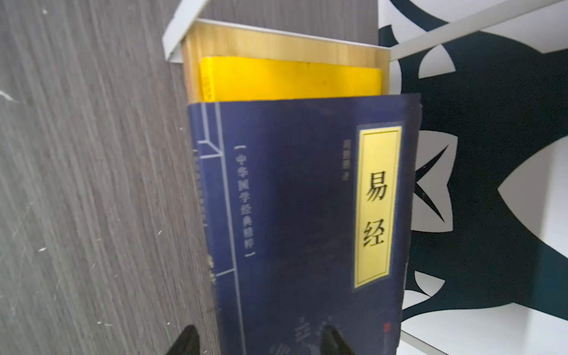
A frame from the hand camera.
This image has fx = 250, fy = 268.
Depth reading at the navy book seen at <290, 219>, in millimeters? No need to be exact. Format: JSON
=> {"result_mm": 128}
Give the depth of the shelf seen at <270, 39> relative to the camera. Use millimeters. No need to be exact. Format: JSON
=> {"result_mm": 171}
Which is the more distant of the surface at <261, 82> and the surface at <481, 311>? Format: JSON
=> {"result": "surface at <481, 311>"}
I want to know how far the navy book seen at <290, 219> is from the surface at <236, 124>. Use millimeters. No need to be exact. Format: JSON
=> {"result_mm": 52}
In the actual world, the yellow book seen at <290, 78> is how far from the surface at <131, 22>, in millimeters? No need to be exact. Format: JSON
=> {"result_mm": 101}
